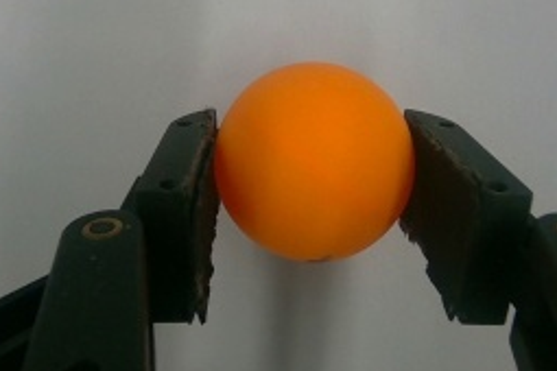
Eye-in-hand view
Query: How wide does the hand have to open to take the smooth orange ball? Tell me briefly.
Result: 3.5 cm, roughly.
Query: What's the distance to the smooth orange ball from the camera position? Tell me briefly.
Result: Roughly 7.5 cm.
